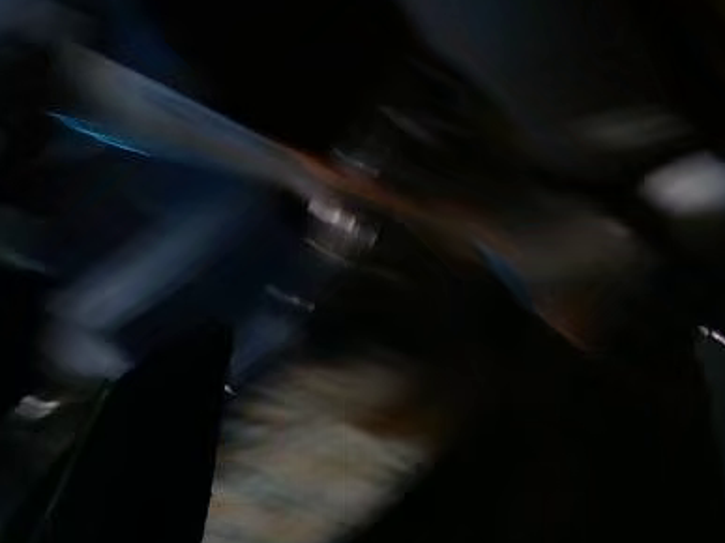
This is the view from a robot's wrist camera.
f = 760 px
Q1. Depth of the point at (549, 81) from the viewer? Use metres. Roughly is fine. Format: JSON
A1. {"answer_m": 0.40}

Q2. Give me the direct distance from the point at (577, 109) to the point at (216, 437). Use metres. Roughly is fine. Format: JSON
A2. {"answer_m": 0.35}

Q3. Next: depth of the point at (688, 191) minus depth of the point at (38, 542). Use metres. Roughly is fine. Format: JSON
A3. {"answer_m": 0.34}

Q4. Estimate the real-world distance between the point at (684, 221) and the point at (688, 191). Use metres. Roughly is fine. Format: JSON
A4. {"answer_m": 0.02}

